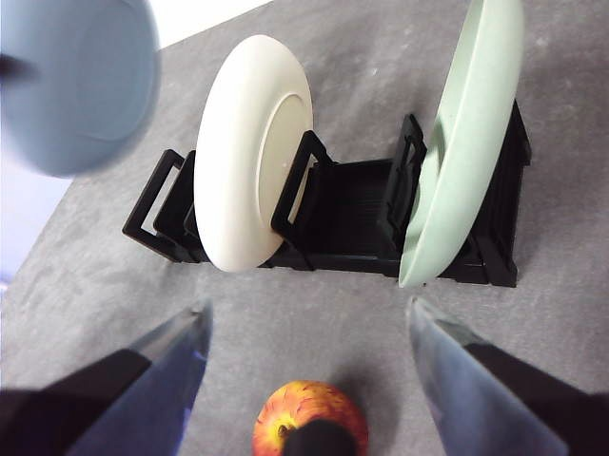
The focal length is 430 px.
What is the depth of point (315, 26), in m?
0.646
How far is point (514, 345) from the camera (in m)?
0.286
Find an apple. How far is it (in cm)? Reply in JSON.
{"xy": [303, 401], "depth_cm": 27.6}
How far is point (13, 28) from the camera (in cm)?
23.6
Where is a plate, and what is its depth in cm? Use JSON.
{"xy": [257, 118], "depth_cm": 29.8}
